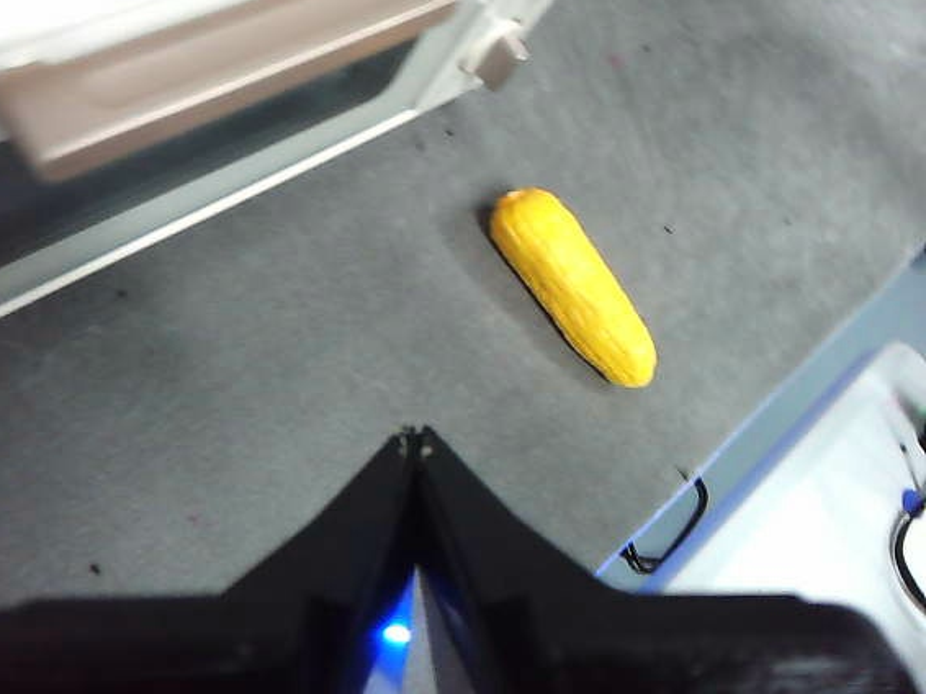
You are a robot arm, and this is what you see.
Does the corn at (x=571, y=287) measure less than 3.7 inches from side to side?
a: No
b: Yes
b
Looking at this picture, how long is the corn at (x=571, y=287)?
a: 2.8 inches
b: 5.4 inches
b
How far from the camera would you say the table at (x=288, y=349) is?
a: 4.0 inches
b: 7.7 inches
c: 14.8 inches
c
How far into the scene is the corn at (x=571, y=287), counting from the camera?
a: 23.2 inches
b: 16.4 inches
b
